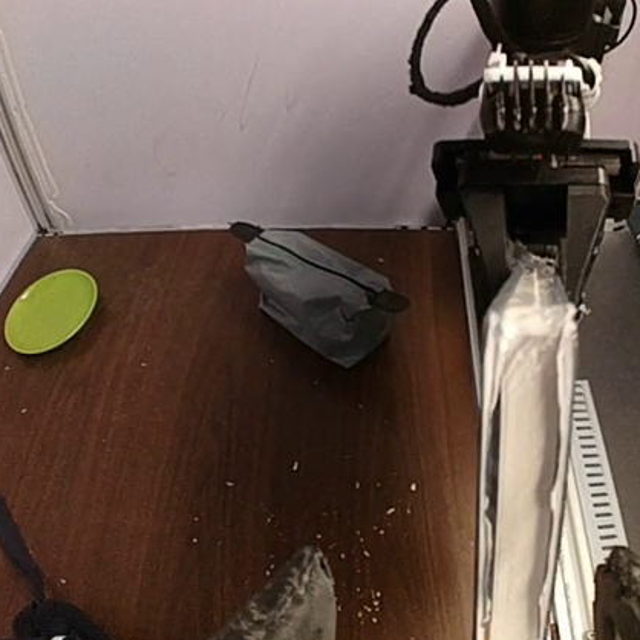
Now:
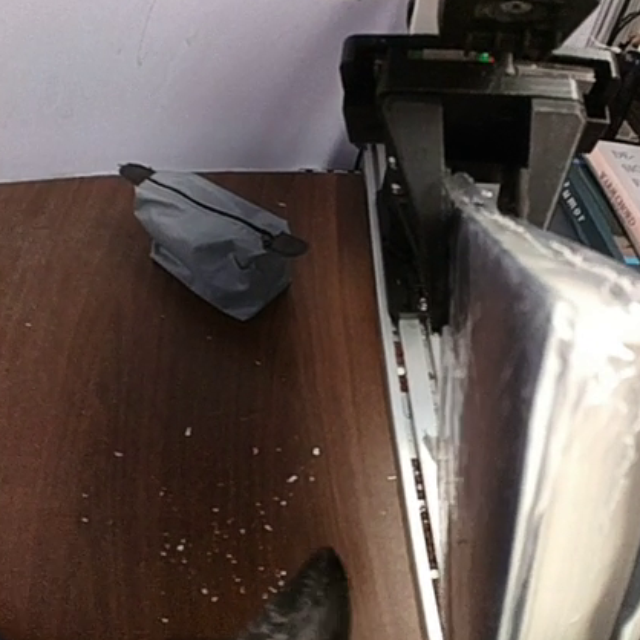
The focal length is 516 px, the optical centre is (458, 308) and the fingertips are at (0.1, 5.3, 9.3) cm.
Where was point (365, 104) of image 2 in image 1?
[451, 191]
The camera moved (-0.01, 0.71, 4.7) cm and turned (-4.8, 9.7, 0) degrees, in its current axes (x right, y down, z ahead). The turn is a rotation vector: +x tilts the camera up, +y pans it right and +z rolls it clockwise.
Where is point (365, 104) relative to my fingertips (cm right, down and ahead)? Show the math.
In image 1: (451, 191)
Lens distortion: too large to triangulate
Depth by eye ≈ 18.6 cm
Right of the camera ≈ -3.6 cm
Down from the camera ≈ -7.8 cm
From the fingertips = (right, down, depth) - fingertips = (-3.6, -7.8, 18.6) - (0.1, 5.3, 9.3) = (-3.7, -13.1, 9.3) cm
If I closed now, would that point be between the fingertips? no
